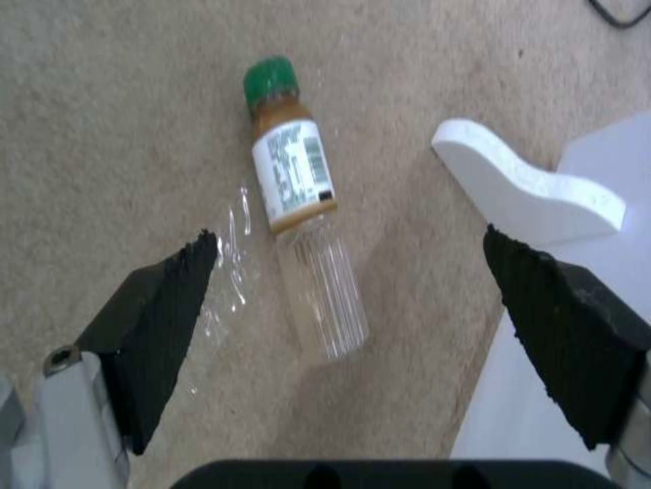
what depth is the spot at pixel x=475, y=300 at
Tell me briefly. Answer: The distance from the camera to the spot at pixel x=475, y=300 is 34.5cm.
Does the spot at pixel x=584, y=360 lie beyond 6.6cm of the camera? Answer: Yes
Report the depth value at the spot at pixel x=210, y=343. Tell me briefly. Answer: The camera is separated from the spot at pixel x=210, y=343 by 24.2cm.
